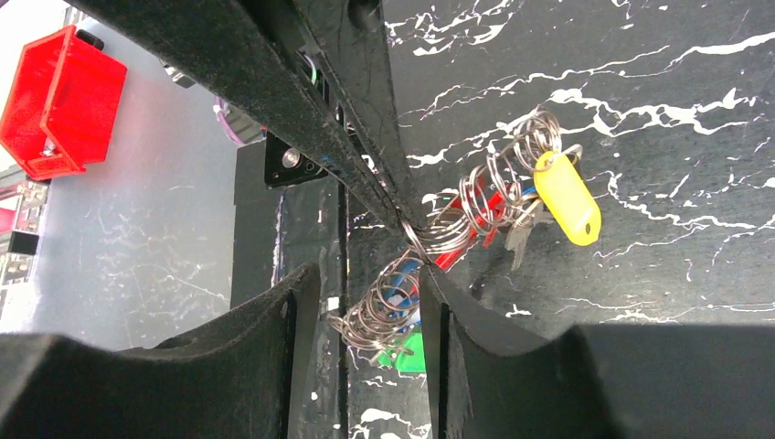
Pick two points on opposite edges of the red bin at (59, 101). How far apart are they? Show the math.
True size ~ 20.1 cm
Edge pixels: (40, 180), (84, 40)
Apparent size = sqrt((84 - 40)**2 + (180 - 40)**2) = 147 px
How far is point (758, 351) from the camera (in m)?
0.033
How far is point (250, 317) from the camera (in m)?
0.089
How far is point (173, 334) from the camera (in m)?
0.397
